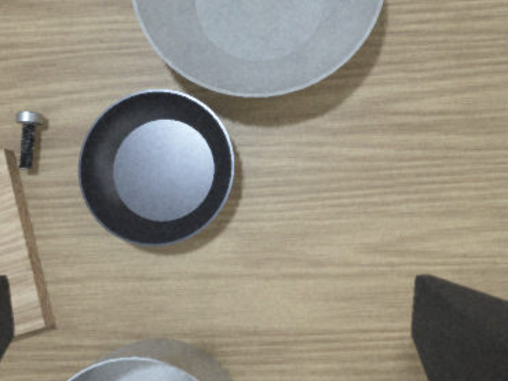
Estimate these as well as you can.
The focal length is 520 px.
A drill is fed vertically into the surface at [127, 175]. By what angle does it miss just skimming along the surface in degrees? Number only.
90

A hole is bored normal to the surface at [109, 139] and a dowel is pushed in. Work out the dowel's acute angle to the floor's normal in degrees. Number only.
47

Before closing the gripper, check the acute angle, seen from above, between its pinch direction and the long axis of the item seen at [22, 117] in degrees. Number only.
89

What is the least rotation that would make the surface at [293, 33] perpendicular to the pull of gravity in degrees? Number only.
0

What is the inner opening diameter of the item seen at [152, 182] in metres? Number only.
0.085

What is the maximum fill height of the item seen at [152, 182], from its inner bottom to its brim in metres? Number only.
0.019

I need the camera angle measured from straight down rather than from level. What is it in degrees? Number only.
5

